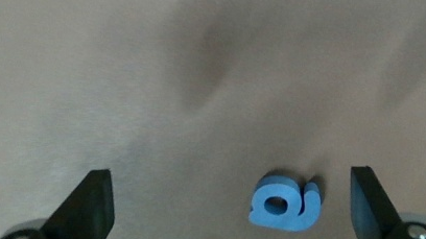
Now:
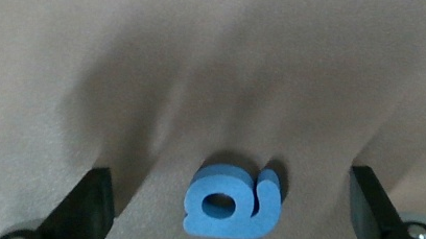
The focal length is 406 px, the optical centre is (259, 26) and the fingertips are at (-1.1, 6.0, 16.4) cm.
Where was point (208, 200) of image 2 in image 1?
[269, 201]
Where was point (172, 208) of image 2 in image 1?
[240, 203]
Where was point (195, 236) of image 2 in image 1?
[257, 225]
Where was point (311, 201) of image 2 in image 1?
[340, 207]
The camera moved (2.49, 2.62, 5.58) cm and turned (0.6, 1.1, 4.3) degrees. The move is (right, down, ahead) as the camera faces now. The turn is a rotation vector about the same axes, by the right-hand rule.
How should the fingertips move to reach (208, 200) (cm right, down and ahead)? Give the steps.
Match in image 1: (269, 201)
Lens distortion: small
Corrected for the turn = (269, 201) rotated by (-0.6, -1.1, -4.3) degrees = (275, 205)
Shift in x = 275 - 208 = 67 px
Pixels from centre = 275 - 259 = 16 px
Depth = (focal length * move right - pixels from centre * move ahead) / shift = (406 * 2.49 - 16 * 5.58) / 67 = (1010.94 - 89.28) / 67 = 921.66 / 67 = 13.8 cm
Right of the camera = (x - centre x) * depth / focal length = (208 - 259) * 13.8 / 406 = -1.7 cm
Down from the camera = (y - centre y) * depth / focal length = (200 - 26) * 13.8 / 406 = 5.9 cm
From the fingertips = (right, down, depth) - fingertips = (-1.7, 5.9, 13.8) - (-1.1, 6.0, 16.4) = (-0.6, -0.1, -2.6) cm
Between the fingers? maybe
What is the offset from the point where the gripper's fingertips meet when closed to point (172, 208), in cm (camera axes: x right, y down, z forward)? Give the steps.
Match in image 1: (240, 203)
Lens distortion: small
Corrected for the turn = (240, 203) rotated by (-0.6, -1.1, -4.3) degrees = (246, 209)
Shift in x = 246 - 172 = 74 px
Pixels from centre = 246 - 259 = -13 px
Depth = (focal length * move right - pixels from centre * move ahead) / shift = (406 * 2.49 - (-13) * 5.58) / 74 = (1010.94 - (-72.54)) / 74 = 1083.48 / 74 = 14.6 cm
Right of the camera = (x - centre x) * depth / focal length = (172 - 259) * 14.6 / 406 = -3.1 cm
Down from the camera = (y - centre y) * depth / focal length = (208 - 26) * 14.6 / 406 = 6.5 cm
From the fingertips = (right, down, depth) - fingertips = (-3.1, 6.5, 14.6) - (-1.1, 6.0, 16.4) = (-2.0, 0.5, -1.8) cm
Between the fingers? maybe
